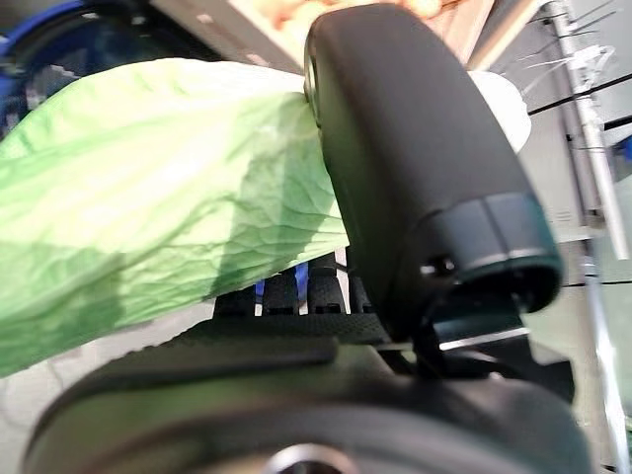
Q1. Distance between the spot at (132, 172) and the cabbage located at (169, 218) please
Reply in plain English.
A1. Estimated: 21 mm.

Q2. What distance separates the spot at (15, 256) from the camera? Reply in plain English.
A2. The depth is 90 mm.

Q3. how far the spot at (236, 181) from the spot at (196, 42)
Reply in plain English.
A3. roughly 365 mm

Q4. Which one's nearer, the cabbage located at (169, 218) or the spot at (196, 42)? Reply in plain English.
A4. It looks like the cabbage located at (169, 218) is nearer.

Q5. What's the depth to the spot at (229, 125)? Reply in plain English.
A5. The depth is 116 mm.

